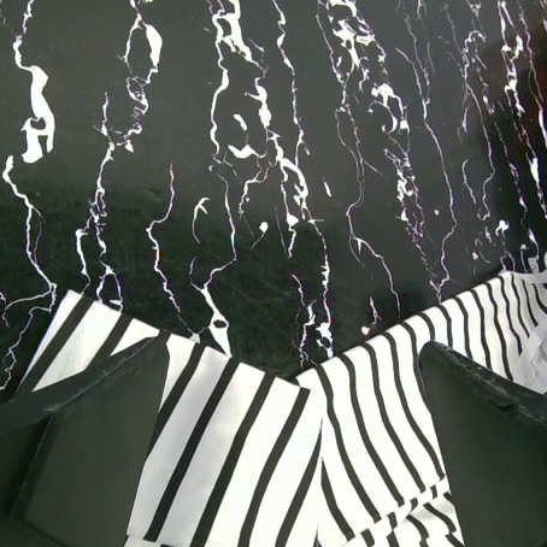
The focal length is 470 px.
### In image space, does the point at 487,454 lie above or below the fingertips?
below

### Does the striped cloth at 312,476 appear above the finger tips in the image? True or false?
false

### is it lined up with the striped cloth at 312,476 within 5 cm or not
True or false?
false

